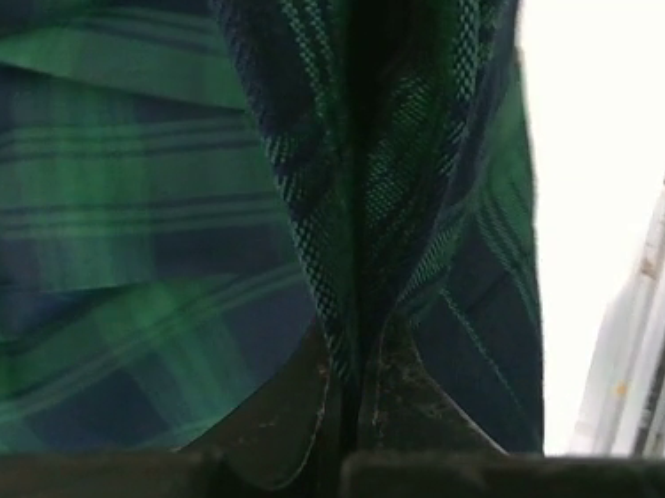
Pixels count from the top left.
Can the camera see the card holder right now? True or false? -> False
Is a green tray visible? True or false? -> False
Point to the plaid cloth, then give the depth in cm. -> (174, 167), 27cm
